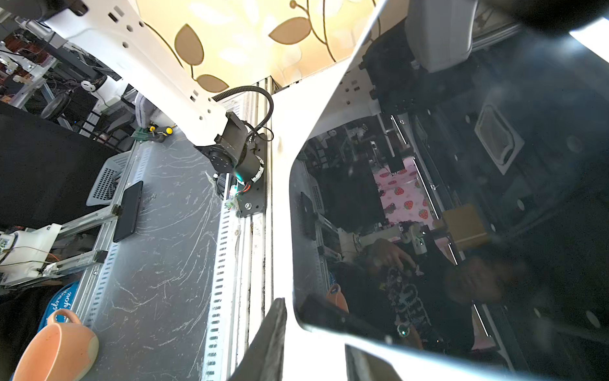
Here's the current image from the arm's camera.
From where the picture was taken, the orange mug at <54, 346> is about 0.449 meters away.
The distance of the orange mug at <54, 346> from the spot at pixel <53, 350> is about 0.006 meters.
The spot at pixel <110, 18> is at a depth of 0.227 meters.
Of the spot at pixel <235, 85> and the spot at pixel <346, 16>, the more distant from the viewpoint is the spot at pixel <235, 85>.
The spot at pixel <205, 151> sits 0.385 meters from the camera.
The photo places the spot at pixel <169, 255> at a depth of 0.508 meters.
